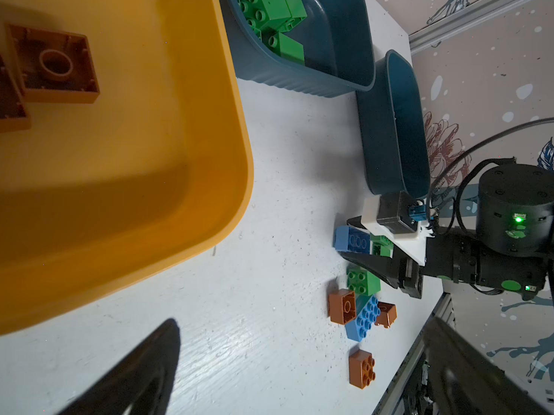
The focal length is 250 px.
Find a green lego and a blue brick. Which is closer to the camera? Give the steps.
Green lego: at (279, 43), depth ≈ 25.9 cm
Blue brick: at (351, 238), depth ≈ 34.7 cm
Depths: 25.9 < 34.7
Closer: green lego
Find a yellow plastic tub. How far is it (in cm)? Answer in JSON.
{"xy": [85, 201], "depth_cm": 15.6}
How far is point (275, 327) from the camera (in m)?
0.259
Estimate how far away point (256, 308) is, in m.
0.244
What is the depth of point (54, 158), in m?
0.147
